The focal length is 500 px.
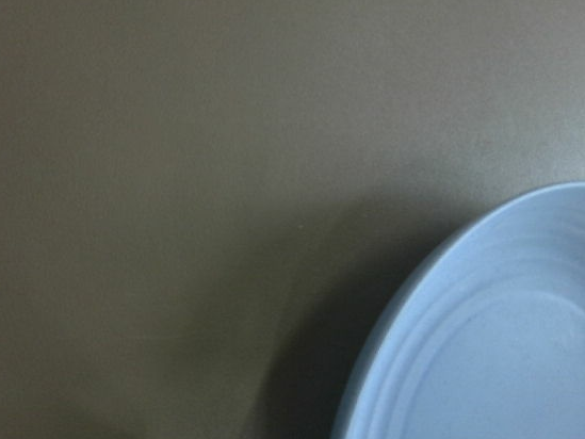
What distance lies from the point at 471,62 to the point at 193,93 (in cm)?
11.6

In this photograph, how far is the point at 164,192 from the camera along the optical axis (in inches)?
5.91

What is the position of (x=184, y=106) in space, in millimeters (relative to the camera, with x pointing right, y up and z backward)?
(-33, 35, -153)

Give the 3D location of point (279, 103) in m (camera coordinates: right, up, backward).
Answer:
(-0.004, 0.039, -0.167)

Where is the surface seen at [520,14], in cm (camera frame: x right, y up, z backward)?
(9.7, 8.7, -21.4)

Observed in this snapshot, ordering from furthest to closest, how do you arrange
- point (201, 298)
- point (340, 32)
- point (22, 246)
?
1. point (340, 32)
2. point (201, 298)
3. point (22, 246)

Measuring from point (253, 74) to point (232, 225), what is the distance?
50 millimetres

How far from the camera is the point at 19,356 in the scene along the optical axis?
0.133m

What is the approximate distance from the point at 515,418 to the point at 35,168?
20.2 cm

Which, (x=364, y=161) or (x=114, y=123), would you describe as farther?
(x=364, y=161)

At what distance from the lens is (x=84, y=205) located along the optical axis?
14.0 cm

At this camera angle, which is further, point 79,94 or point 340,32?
point 340,32

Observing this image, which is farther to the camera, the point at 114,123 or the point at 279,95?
the point at 279,95

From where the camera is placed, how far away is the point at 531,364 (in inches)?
8.24

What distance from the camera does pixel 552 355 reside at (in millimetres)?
215

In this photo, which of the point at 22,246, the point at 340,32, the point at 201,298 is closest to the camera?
the point at 22,246

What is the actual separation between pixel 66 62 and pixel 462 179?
5.81 inches

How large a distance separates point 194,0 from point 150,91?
0.032 m

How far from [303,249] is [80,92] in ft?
0.277

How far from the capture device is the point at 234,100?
160 mm

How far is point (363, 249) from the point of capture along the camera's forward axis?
0.180 meters

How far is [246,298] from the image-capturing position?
161 mm

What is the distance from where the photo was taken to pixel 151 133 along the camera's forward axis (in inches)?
5.85
